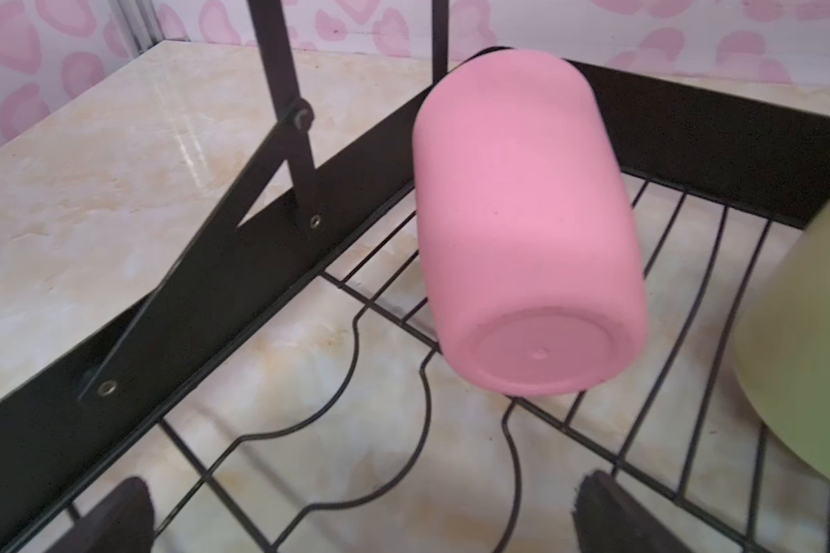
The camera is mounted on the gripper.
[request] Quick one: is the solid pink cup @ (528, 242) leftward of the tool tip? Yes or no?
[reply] no
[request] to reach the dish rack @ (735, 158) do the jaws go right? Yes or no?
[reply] yes
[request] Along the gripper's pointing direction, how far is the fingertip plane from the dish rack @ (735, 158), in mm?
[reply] 146 millimetres
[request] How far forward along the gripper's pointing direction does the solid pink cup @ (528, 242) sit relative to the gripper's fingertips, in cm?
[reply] 5.0 centimetres
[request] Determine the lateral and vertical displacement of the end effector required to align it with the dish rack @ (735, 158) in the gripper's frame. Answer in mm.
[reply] 181 millimetres to the right and 25 millimetres up
